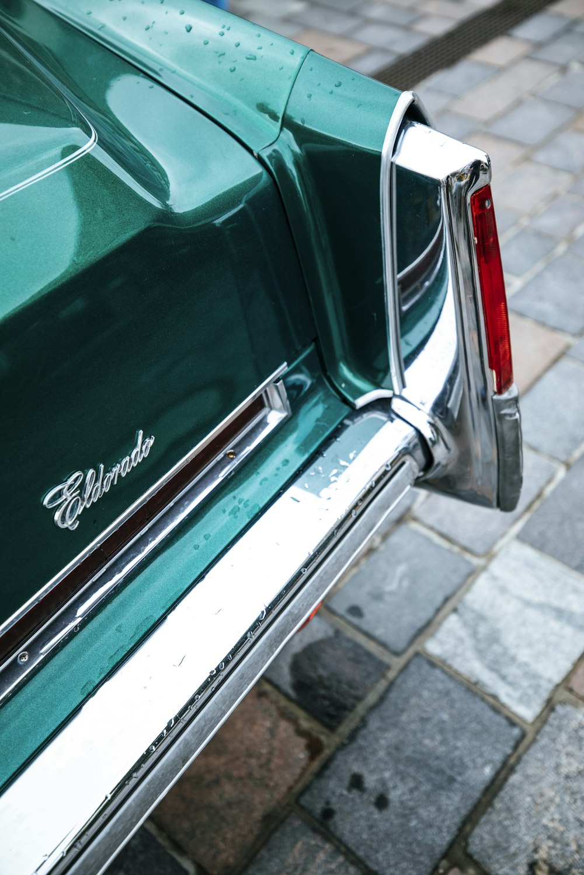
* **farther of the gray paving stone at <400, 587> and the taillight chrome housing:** gray paving stone
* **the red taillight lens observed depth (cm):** 121.0
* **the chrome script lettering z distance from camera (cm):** 105.4
